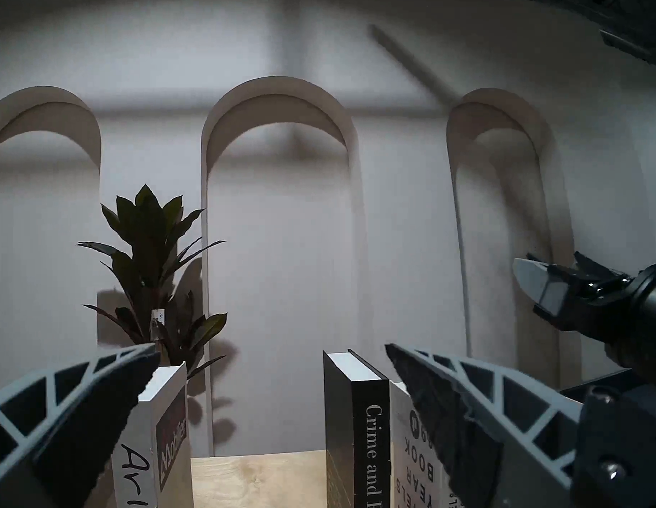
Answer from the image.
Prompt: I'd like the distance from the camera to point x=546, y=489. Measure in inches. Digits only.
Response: 2.4

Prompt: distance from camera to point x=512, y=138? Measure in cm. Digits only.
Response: 223.3

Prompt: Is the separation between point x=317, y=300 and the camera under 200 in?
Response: yep

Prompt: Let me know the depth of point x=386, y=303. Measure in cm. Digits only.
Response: 172.3

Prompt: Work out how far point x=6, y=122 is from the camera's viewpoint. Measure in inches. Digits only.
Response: 60.5

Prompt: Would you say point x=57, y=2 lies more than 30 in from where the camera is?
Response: yep

